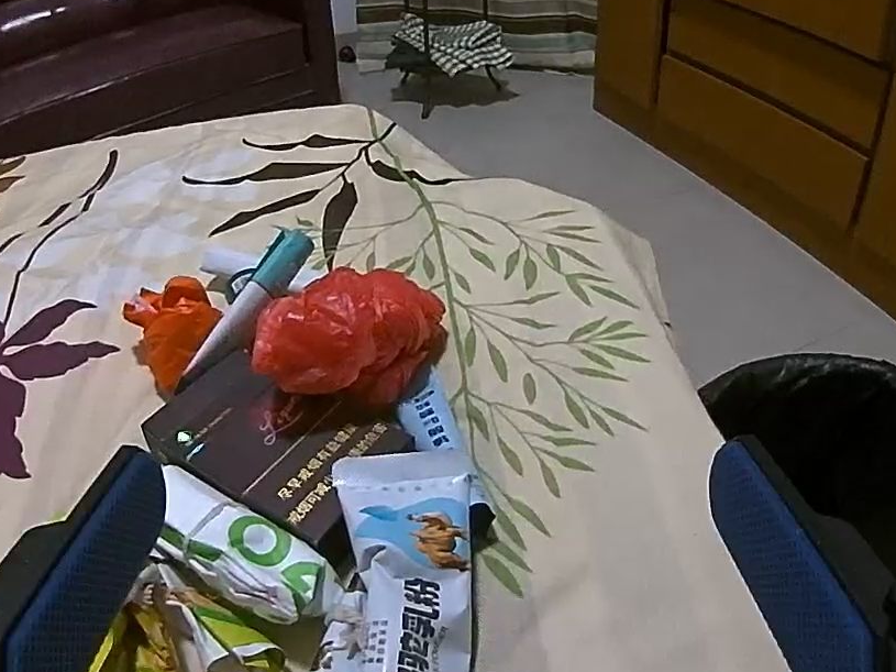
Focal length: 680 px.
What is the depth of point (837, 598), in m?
0.066
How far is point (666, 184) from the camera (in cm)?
164.2
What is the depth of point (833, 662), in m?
0.062
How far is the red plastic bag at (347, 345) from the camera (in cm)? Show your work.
Physical size ≈ 4.3 cm
Edge pixels: (340, 392), (359, 273)
Apparent size = √((359 − 340)² + (392 − 273)²) = 121 px
Depth = focal length × physical size ÷ apparent size = 680 × 4.3 ÷ 121 = 24.2 cm
